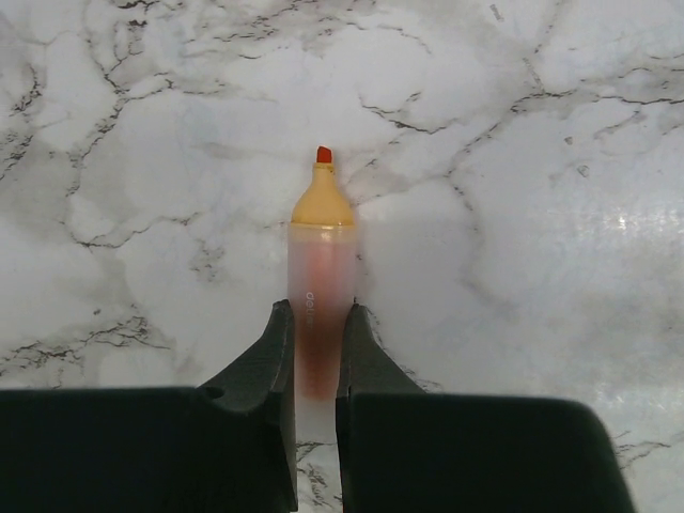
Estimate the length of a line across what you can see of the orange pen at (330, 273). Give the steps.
Actual span ~ 2.3 cm
Edge pixels: (288, 272), (353, 275)
Span in pixels = sqrt((353 - 288)**2 + (275 - 272)**2) = 65 px
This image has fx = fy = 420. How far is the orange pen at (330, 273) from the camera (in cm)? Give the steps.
Depth = focal length * actual span / span in pixels = 420 * 2.3 / 65 = 14.9 cm
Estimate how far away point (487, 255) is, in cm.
14.4
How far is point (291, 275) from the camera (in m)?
0.15
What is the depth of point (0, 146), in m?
0.17
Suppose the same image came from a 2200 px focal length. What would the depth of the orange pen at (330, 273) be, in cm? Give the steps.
Depth = focal length * actual span / span in pixels = 2200 * 2.3 / 65 = 77.8 cm
